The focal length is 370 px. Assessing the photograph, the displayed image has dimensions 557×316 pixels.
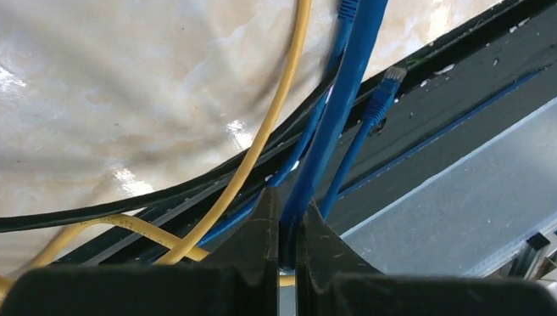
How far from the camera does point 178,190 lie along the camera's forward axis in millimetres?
192

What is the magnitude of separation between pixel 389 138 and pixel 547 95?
0.180 meters

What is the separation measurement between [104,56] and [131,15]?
0.069ft

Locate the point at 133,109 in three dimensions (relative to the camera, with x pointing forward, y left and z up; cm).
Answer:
(17.5, 6.9, 2.3)

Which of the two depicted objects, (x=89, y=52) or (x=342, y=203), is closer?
(x=89, y=52)

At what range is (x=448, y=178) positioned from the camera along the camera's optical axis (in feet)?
1.151

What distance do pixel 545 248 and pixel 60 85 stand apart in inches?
30.02

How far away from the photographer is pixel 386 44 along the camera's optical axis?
0.707ft

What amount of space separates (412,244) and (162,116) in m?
0.339

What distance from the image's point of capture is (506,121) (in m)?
0.327

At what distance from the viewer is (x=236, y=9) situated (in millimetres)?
164

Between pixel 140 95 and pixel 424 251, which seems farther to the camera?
pixel 424 251

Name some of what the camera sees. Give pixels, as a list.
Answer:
- blue cable (346, 93)

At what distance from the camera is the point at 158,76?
169mm

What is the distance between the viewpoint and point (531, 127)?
0.359 metres

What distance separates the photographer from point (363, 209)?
0.318 metres

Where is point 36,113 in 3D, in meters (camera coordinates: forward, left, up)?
(0.157, 0.103, 0.019)
